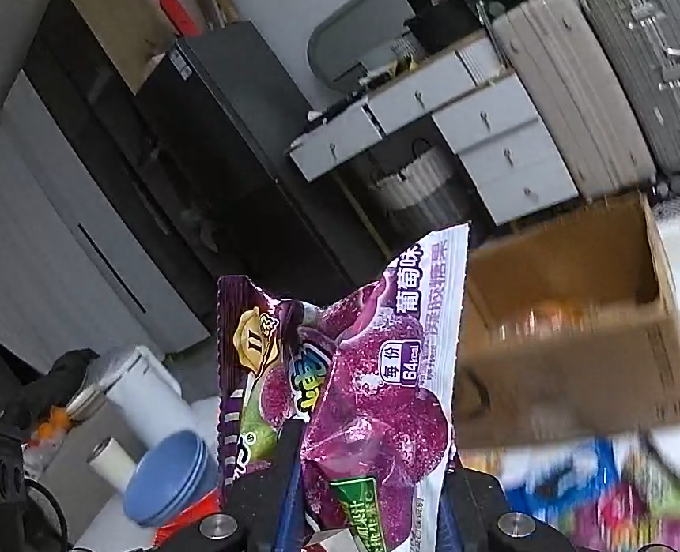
distance from camera to the box seen at <571, 338> = 281 mm.
nearer to lens (point <181, 442> / the purple grape candy bag seen at <365, 401>) = The purple grape candy bag seen at <365, 401>.
depth of point <115, 242> = 3125 mm.
point <647, 333> vs point <569, 234> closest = Point <647, 333>.
point <418, 388> depth (from camera) = 103 mm.
